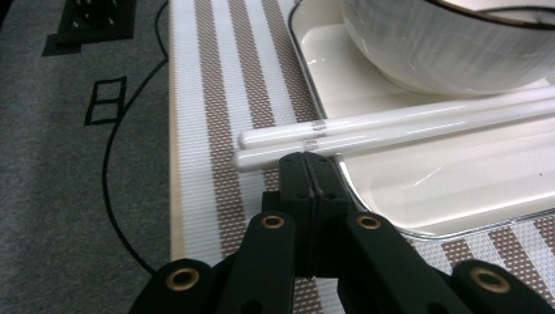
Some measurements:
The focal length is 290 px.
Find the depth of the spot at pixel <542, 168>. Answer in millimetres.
Roughly 137 mm.
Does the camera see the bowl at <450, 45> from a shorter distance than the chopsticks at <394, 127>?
Yes.
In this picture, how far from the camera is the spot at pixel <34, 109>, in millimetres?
Roughly 999 mm.
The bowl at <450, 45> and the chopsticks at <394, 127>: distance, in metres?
Roughly 0.037 m.
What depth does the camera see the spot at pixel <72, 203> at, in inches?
Roughly 33.0 in.
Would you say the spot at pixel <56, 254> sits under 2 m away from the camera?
Yes.
